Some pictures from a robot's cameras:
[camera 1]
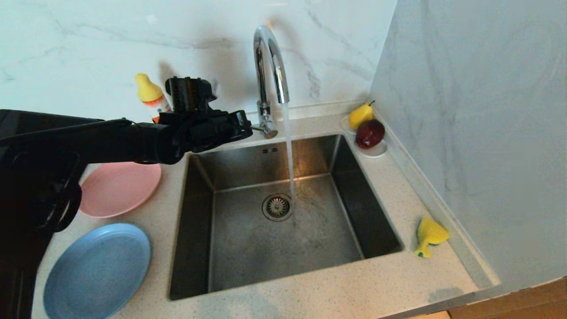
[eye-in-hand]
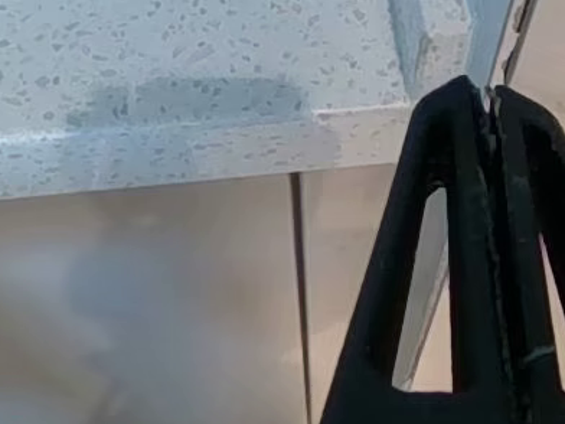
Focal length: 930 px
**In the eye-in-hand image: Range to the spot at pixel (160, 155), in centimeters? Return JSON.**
{"estimate_cm": 34.9}

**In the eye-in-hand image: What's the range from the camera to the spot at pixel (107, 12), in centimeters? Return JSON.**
{"estimate_cm": 35.7}

